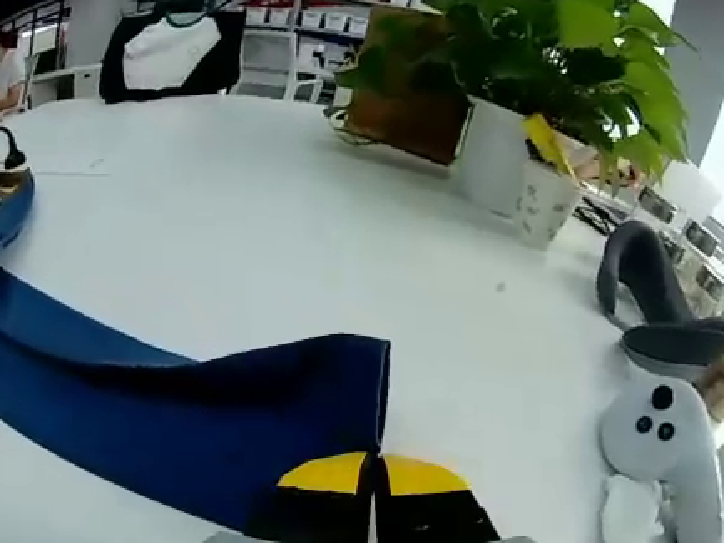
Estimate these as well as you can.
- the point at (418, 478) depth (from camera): 8.4 centimetres.
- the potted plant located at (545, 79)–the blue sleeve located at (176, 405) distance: 41.1 centimetres.
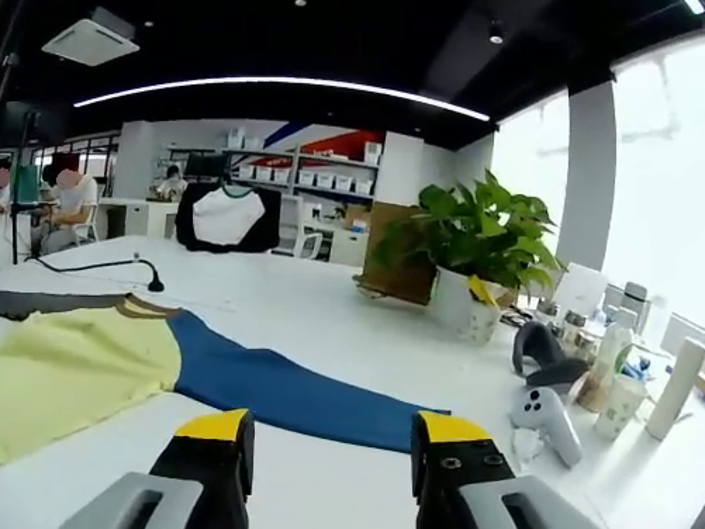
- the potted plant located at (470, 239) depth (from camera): 55.9 centimetres.
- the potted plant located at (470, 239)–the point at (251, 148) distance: 526.7 centimetres.
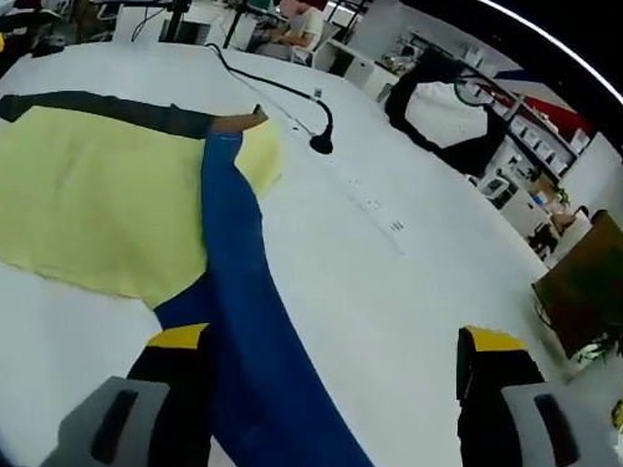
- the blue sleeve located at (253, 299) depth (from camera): 17.5 centimetres.
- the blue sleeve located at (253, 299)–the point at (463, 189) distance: 65.7 centimetres.
